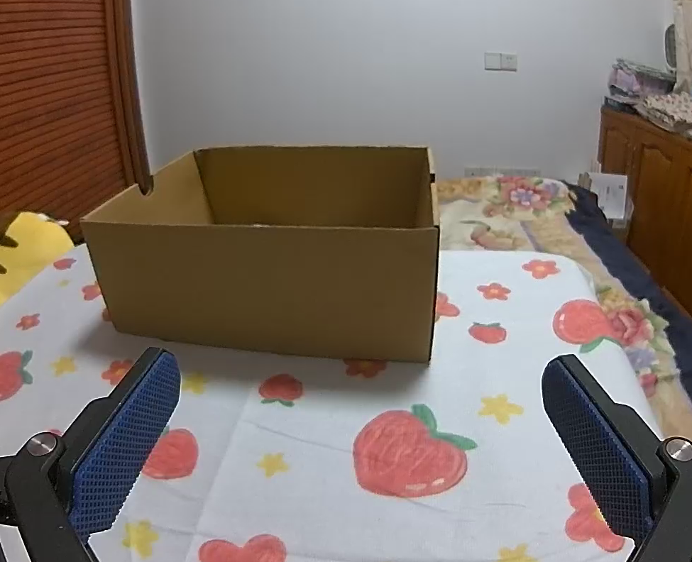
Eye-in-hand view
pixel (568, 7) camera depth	1.650 m
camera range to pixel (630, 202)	1.700 m
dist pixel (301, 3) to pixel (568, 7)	1.345 m
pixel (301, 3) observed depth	1.799 m
